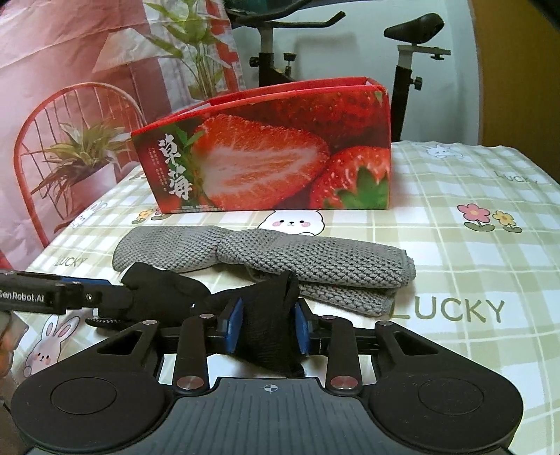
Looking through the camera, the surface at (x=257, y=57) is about 95 centimeters away.
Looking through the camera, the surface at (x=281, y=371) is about 12 centimeters away.
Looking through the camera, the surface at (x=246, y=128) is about 24 centimeters away.
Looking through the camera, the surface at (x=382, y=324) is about 9 centimeters away.
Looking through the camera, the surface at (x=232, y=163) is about 27 centimeters away.
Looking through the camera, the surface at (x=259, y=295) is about 14 centimeters away.
